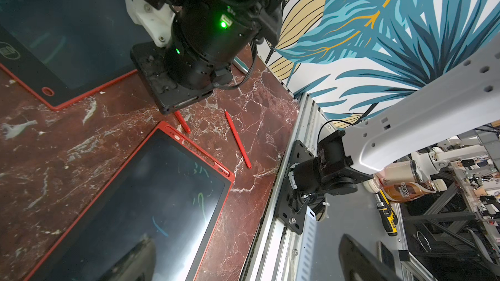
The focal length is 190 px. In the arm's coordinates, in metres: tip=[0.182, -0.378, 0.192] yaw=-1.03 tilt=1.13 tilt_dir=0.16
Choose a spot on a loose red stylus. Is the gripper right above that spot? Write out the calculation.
Loose red stylus: at (237, 139)
Where the gripper would land: (154, 249)
Offset right in the picture: about 0.109 m
Offset up in the picture: about 0.171 m
Picture right, in the arm's axes = (cos(yaw), sin(yaw)) = (cos(-1.03), sin(-1.03)) = (0.515, -0.857)
Picture up, in the arm's axes = (-sin(yaw), cos(yaw)) = (0.857, 0.515)
Move = offset right * picture right + offset up * picture up = 0.109 * (0.515, -0.857) + 0.171 * (0.857, 0.515) = (0.203, -0.005) m
New position = tip + move = (0.182, -0.378) + (0.203, -0.005) = (0.385, -0.383) m
Distance to move = sqrt(0.203^2 + (-0.005)^2) = 0.203 m
Lined up (within 0.02 m)? 0.203 >= 0.02, so no
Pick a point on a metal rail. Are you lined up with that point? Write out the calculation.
Metal rail: at (272, 230)
Where the gripper would land: (154, 249)
Offset right in the picture: about 0.194 m
Offset up in the picture: about 0.027 m
Picture right, in the arm's axes = (cos(yaw), sin(yaw)) = (cos(-1.03), sin(-1.03)) = (0.515, -0.857)
Picture up, in the arm's axes = (-sin(yaw), cos(yaw)) = (0.857, 0.515)
Move = offset right * picture right + offset up * picture up = 0.194 * (0.515, -0.857) + 0.027 * (0.857, 0.515) = (0.123, -0.152) m
New position = tip + move = (0.182, -0.378) + (0.123, -0.152) = (0.305, -0.530) m
Distance to move = sqrt(0.123^2 + (-0.152)^2) = 0.196 m
Lined up (within 0.02 m)? 0.196 >= 0.02, so no
